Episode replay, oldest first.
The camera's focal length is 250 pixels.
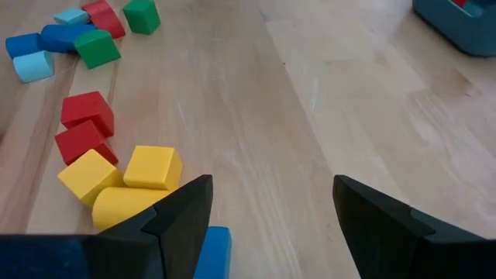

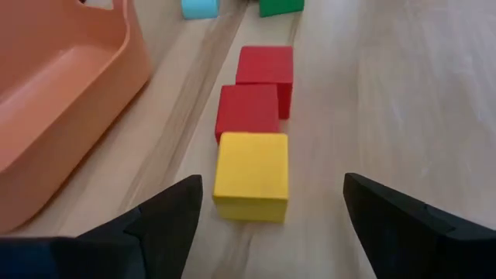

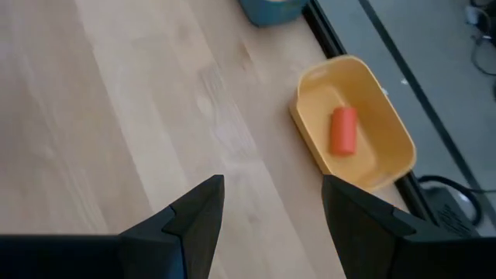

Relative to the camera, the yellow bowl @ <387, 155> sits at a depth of 12.6in.
